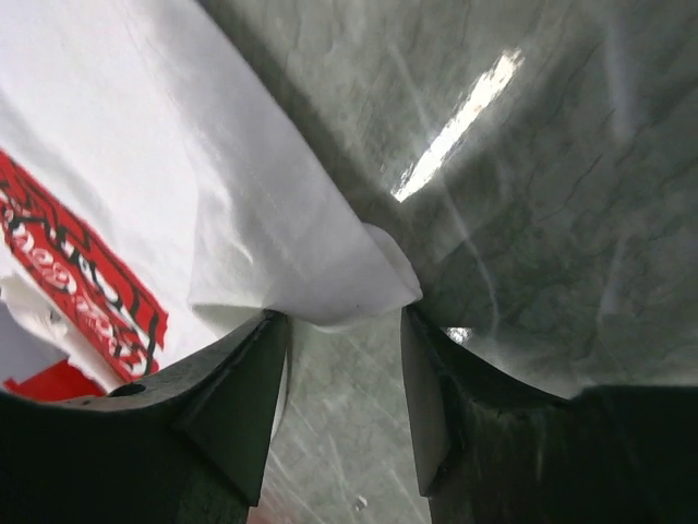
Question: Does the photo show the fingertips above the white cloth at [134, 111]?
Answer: No

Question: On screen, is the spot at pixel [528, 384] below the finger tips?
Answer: Yes

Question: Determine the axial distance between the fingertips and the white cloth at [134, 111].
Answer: 3.5in

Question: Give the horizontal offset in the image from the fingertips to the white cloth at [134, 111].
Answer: Left 3.7in

